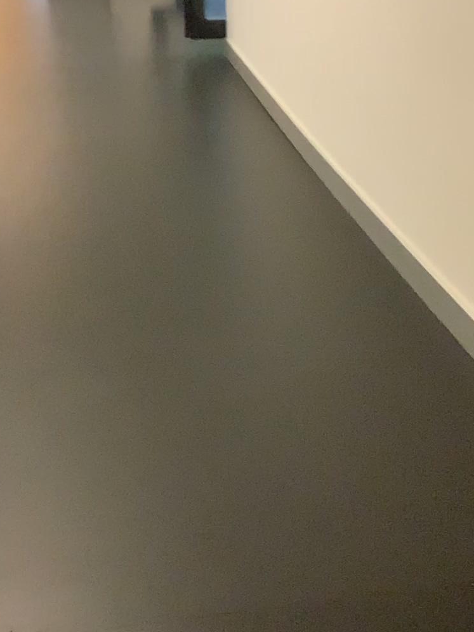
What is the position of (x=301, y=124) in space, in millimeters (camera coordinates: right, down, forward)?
(211, -632, 3317)

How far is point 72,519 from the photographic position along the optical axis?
157cm

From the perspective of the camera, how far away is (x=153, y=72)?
4.49 m

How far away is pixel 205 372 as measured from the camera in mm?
1991

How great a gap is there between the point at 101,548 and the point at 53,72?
3.42 meters

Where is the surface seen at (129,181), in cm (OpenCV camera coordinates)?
(-33, -41, 309)

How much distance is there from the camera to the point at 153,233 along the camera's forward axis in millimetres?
2680

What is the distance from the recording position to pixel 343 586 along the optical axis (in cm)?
141

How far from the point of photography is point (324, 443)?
175 centimetres

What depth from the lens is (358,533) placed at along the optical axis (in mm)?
1521

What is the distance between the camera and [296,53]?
10.8 feet

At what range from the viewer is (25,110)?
392 cm

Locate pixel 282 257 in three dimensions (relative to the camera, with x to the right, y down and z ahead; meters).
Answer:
(0.11, -0.14, 2.51)
